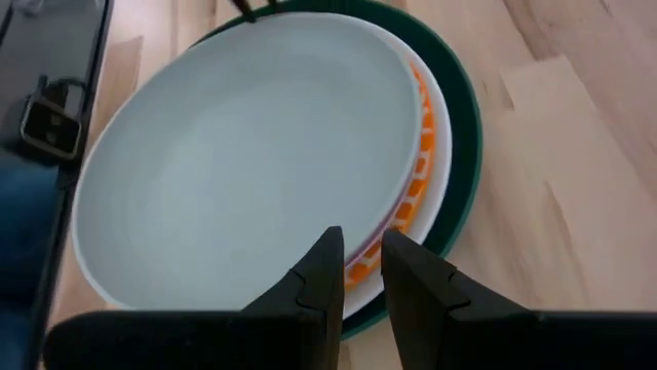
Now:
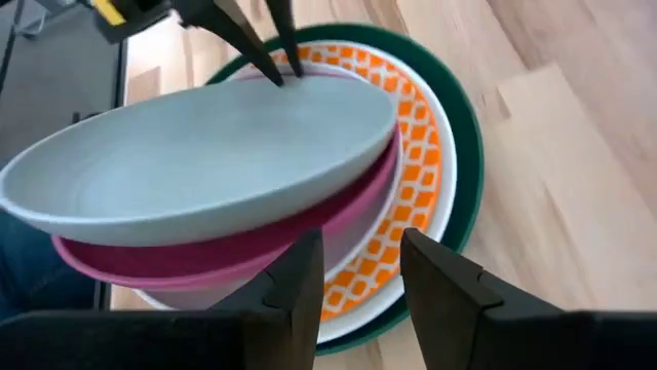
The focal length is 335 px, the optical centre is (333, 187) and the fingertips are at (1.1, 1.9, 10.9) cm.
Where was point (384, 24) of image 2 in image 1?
[384, 4]
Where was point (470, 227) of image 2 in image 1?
[462, 223]
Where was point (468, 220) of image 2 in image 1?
[460, 215]
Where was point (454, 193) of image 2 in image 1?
[446, 186]
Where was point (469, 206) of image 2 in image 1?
[462, 200]
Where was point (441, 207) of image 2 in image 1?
[431, 199]
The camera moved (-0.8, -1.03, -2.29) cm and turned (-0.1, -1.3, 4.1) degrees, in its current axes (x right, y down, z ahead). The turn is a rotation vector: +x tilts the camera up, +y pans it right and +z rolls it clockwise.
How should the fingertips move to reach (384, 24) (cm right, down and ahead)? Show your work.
Same point in image 1: (384, 4)
Lens distortion: small
Corrected for the turn = (384, 4) rotated by (0.1, 1.3, -4.1) degrees = (379, -1)
Shift in y = -1 - 24 = -25 px
Pixels from centre = -1 - 187 = -188 px
Depth = (focal length * move down - pixels from centre * move ahead) / shift = (335 * (-1.03) - (-188) * (-2.29)) / (-25) = (-345.05 - 430.52) / (-25) = -775.57 / (-25) = 31.0 cm
Right of the camera = (x - centre x) * depth / focal length = (384 - 333) * 31.0 / 335 = 4.7 cm
Down from the camera = (y - centre y) * depth / focal length = (24 - 187) * 31.0 / 335 = -15.1 cm
From the fingertips = (right, down, depth) - fingertips = (4.7, -15.1, 31.0) - (1.1, 1.9, 10.9) = (3.6, -17.0, 20.1) cm
Would the fingertips close on that exact spot? no
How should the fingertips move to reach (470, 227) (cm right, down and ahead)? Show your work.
Same point in image 1: (462, 223)
Lens distortion: small
Corrected for the turn = (462, 223) rotated by (0.1, 1.3, -4.1) degrees = (473, 213)
Shift in y = 213 - 227 = -14 px
Pixels from centre = 213 - 187 = 26 px
Depth = (focal length * move down - pixels from centre * move ahead) / shift = (335 * (-1.03) - 26 * (-2.29)) / (-14) = (-345.05 - (-59.54)) / (-14) = -285.51 / (-14) = 20.4 cm
Right of the camera = (x - centre x) * depth / focal length = (470 - 333) * 20.4 / 335 = 8.3 cm
Down from the camera = (y - centre y) * depth / focal length = (227 - 187) * 20.4 / 335 = 2.4 cm
From the fingertips = (right, down, depth) - fingertips = (8.3, 2.4, 20.4) - (1.1, 1.9, 10.9) = (7.2, 0.5, 9.5) cm
Would the fingertips close on that exact spot? no
